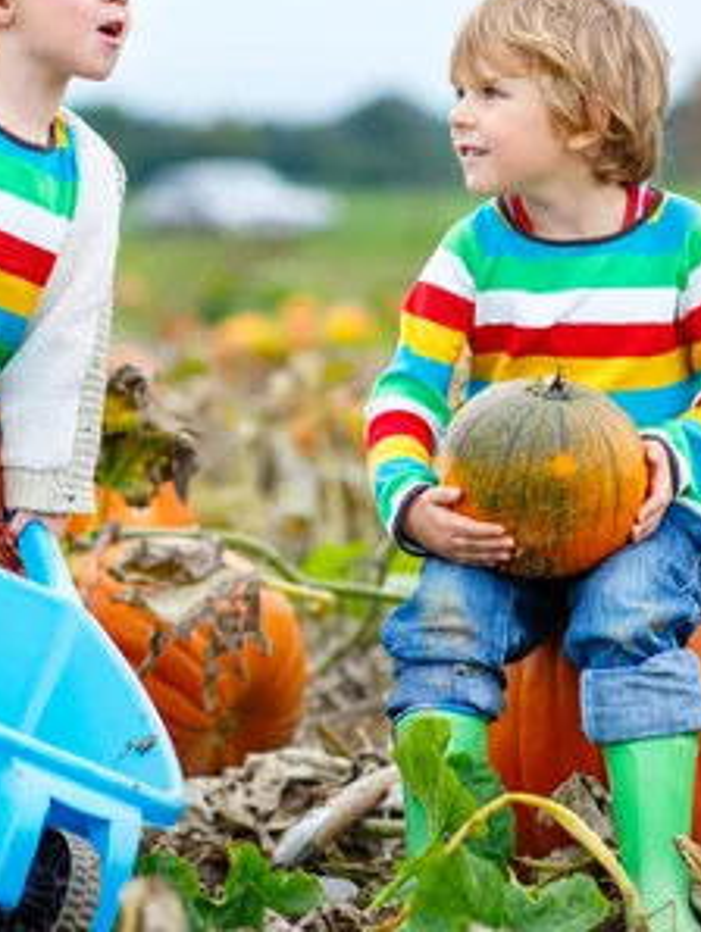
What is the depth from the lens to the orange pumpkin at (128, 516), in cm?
441.4
